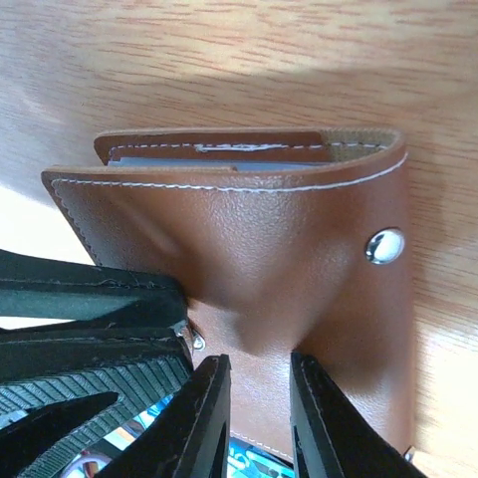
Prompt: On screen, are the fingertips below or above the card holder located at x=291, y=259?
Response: below

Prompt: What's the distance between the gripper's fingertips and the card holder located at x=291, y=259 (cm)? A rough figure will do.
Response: 4 cm

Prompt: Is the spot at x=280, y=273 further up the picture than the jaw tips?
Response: yes

